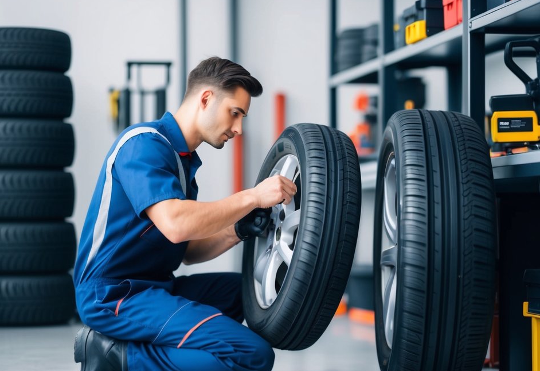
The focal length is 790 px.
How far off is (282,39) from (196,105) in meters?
3.96

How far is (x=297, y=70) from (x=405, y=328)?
14.4ft

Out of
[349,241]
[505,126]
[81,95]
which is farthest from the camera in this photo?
[81,95]

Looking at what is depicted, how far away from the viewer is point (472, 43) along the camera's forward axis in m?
3.20

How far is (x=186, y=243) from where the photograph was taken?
291 centimetres

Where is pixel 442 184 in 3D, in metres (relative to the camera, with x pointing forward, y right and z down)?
(2.47, 0.54, 0.00)

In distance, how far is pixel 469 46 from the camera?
3.19 metres

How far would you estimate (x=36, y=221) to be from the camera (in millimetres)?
4876

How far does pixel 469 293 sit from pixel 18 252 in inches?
122

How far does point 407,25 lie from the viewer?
4.29 metres

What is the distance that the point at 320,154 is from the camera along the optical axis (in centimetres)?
264

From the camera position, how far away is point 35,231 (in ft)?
15.7

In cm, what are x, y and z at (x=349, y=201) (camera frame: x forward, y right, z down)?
(258, 26, 5)

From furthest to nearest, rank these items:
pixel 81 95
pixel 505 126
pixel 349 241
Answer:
pixel 81 95 > pixel 505 126 > pixel 349 241

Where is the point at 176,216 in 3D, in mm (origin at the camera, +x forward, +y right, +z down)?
(2424, -284, 93)

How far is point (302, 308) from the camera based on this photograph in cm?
258

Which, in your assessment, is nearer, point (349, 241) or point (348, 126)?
point (349, 241)

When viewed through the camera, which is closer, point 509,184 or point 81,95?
point 509,184

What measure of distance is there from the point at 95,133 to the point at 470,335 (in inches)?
165

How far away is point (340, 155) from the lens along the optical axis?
8.75 ft

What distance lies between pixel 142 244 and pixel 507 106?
4.86 ft

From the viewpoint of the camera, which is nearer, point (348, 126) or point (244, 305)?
point (244, 305)

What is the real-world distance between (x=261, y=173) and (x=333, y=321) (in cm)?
209
